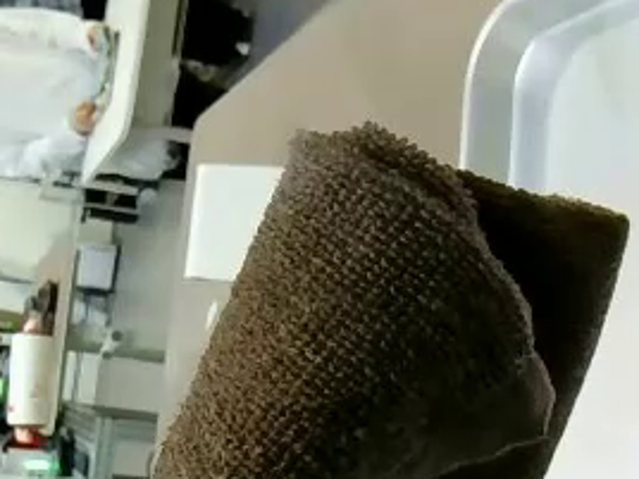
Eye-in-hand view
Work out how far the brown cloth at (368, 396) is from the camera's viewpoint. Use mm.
The brown cloth at (368, 396) sits about 112 millimetres away.
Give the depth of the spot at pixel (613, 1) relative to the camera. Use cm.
Approximately 43.5 centimetres.
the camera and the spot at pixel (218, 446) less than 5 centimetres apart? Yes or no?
No
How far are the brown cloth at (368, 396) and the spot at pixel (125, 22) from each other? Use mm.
They're about 2111 millimetres apart.
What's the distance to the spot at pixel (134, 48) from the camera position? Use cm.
192.8 centimetres.
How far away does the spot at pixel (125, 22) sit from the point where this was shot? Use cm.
About 208.9 centimetres from the camera.
